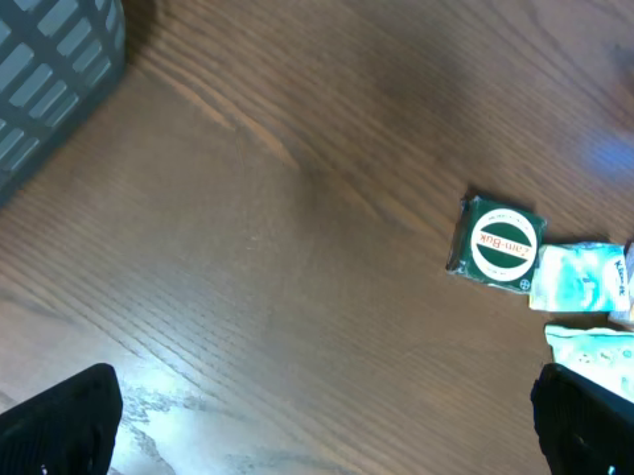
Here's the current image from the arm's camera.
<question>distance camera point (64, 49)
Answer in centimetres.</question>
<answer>22.7 centimetres</answer>
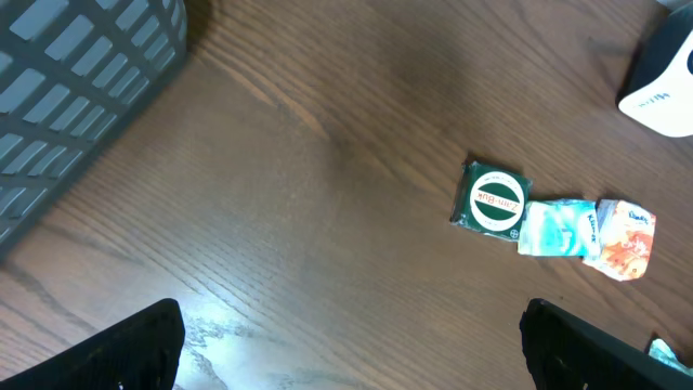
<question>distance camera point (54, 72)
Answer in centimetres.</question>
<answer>18.5 centimetres</answer>
